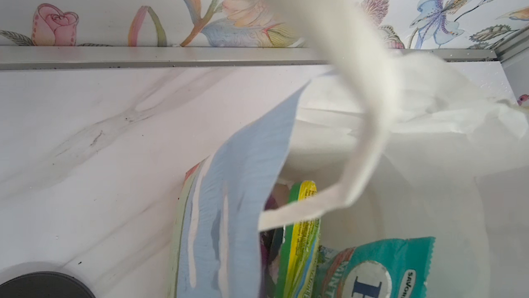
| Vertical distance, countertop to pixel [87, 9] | 3.0 centimeters |
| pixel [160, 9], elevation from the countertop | 3.4 centimeters |
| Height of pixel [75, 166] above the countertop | 0.0 centimeters |
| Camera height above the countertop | 32.6 centimeters |
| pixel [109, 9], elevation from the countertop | 3.1 centimeters |
